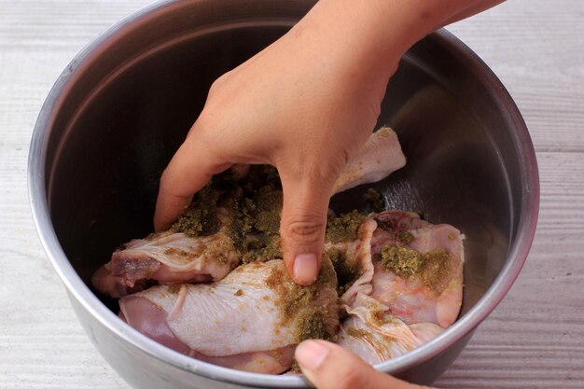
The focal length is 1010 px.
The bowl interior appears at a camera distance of 51.1 cm.
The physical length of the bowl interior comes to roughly 23.0 cm.
